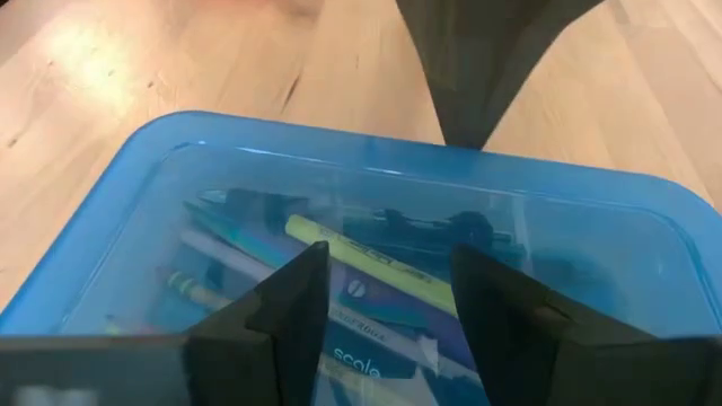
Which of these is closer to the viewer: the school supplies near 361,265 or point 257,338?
point 257,338
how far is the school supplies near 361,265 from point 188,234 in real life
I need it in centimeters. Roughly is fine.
approx. 7 cm
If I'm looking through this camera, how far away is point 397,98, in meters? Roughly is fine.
approx. 0.22 m
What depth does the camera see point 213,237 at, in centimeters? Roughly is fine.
approx. 15 cm
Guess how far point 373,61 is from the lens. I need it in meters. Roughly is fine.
approx. 0.23 m
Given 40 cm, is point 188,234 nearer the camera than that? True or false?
true
